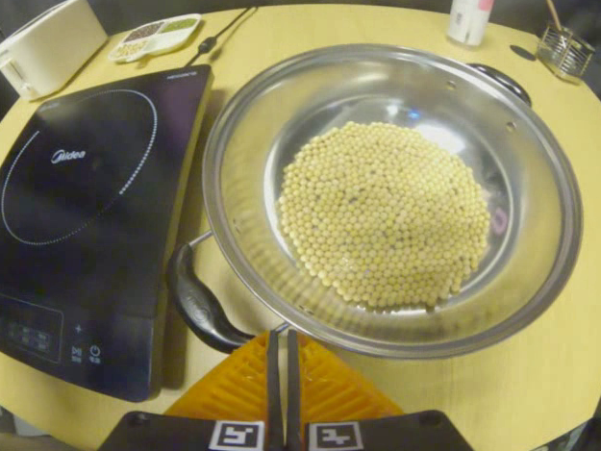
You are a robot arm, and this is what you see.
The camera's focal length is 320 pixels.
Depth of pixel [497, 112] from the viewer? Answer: Around 22.1 cm.
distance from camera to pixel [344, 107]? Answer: Around 27.1 cm.
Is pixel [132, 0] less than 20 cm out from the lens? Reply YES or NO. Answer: NO.
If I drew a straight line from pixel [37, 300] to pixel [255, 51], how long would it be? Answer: Around 44.1 cm.
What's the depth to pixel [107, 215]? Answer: Around 20.4 cm.
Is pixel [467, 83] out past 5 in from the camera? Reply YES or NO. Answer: YES.
